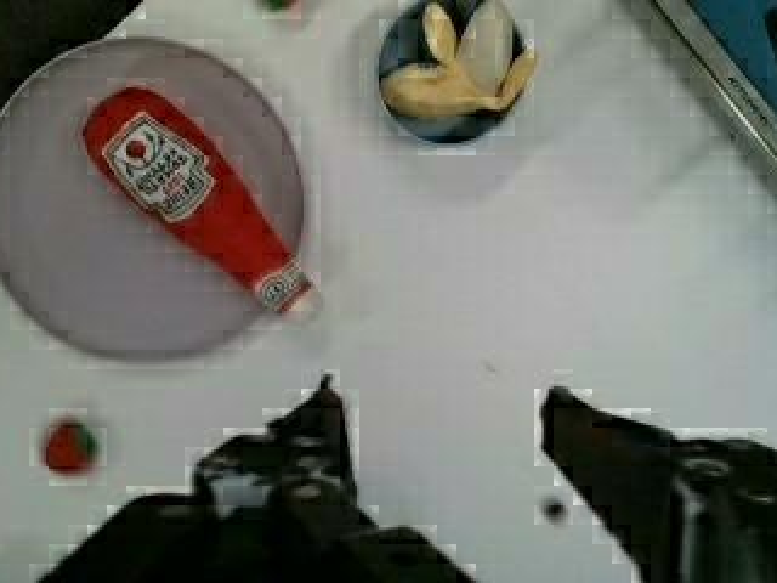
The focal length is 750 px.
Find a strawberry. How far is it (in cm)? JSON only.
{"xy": [69, 445], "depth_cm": 57.9}
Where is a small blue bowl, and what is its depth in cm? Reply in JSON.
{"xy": [460, 129], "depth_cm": 58.2}
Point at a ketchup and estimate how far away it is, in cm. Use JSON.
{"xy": [195, 202], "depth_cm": 53.7}
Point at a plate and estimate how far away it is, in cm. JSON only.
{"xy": [57, 261], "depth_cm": 57.3}
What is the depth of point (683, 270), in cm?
60.7
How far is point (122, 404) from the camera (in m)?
0.587
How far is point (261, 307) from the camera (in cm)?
58.7
